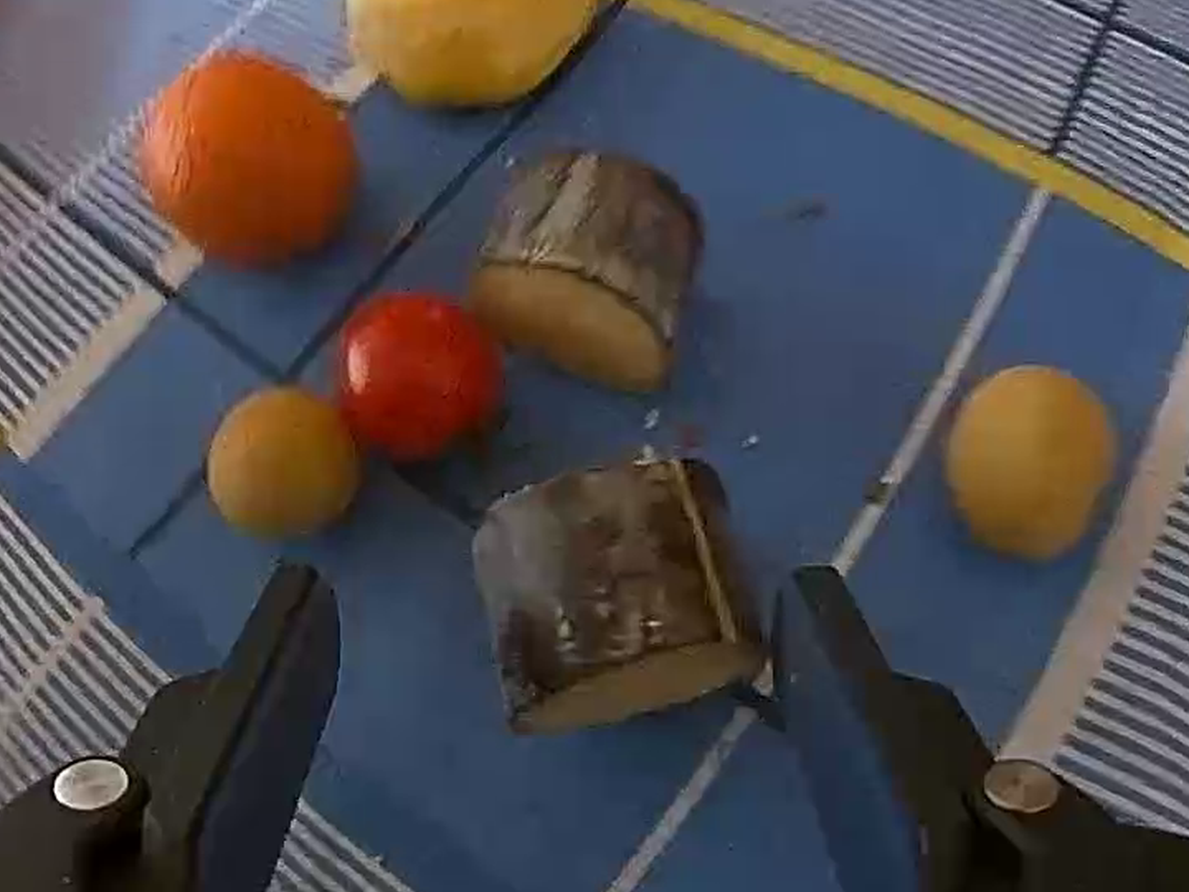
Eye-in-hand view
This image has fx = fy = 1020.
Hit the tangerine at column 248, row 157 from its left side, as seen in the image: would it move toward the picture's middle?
yes

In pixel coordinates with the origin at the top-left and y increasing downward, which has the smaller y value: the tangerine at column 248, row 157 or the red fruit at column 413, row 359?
the tangerine

